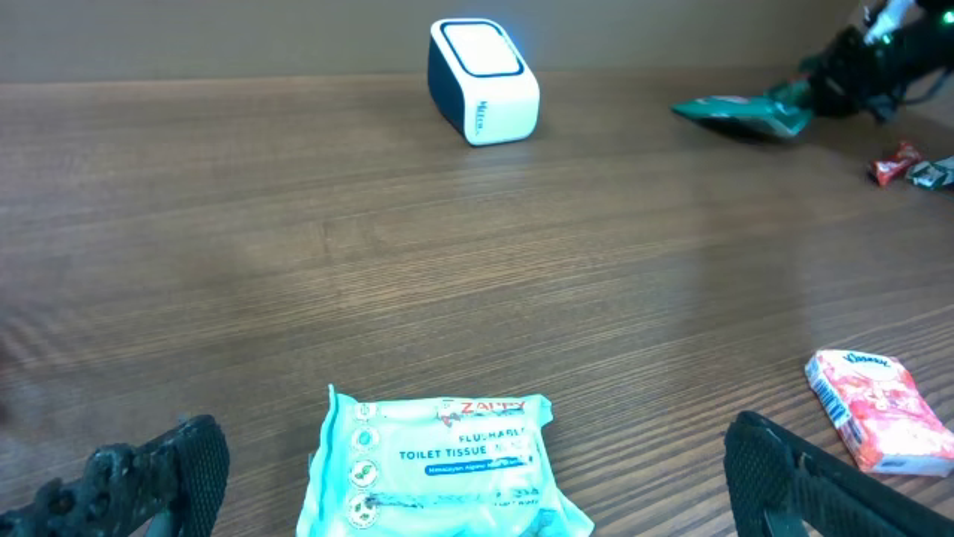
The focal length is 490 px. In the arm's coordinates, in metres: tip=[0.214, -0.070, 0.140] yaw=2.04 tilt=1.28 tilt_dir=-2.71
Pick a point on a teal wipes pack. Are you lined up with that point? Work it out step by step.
Teal wipes pack: pixel (433, 464)
Where the gripper would land if lowered straight down: below the image
Error right in the image ≈ -0.002 m
Error up in the image ≈ 0.054 m
Image right, in the arm's axes = (cos(yaw), sin(yaw)) = (cos(2.04), sin(2.04)) = (-0.452, 0.892)
Image up, in the arm's axes = (-sin(yaw), cos(yaw)) = (-0.892, -0.452)
Move = error right × image right + error up × image up = -0.002 × (-0.452, 0.892) + 0.054 × (-0.892, -0.452) = (-0.047, -0.026) m
New position = tip + move = (0.214, -0.070) + (-0.047, -0.026) = (0.167, -0.096) m
Length of the move = √((-0.047)² + (-0.026)²) = 0.054 m
Lined up (within 0.02 m)? 0.054 ≥ 0.02, so no
